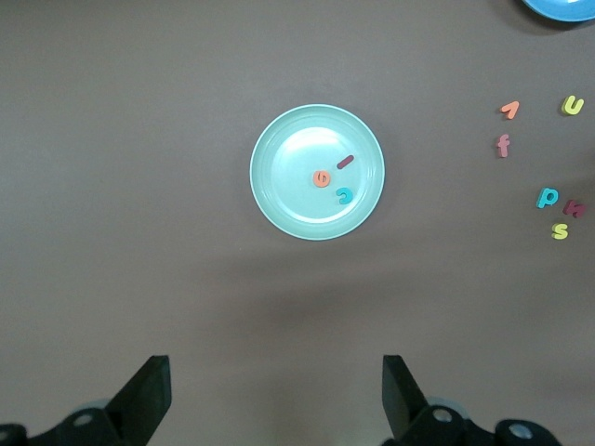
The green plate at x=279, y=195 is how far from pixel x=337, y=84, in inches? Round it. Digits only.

7

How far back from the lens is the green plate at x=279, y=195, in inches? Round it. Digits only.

22

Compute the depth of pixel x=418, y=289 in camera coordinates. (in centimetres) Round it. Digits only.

58

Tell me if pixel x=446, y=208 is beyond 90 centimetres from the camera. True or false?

False

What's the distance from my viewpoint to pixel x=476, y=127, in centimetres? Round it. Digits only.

54

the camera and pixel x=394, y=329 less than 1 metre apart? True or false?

True

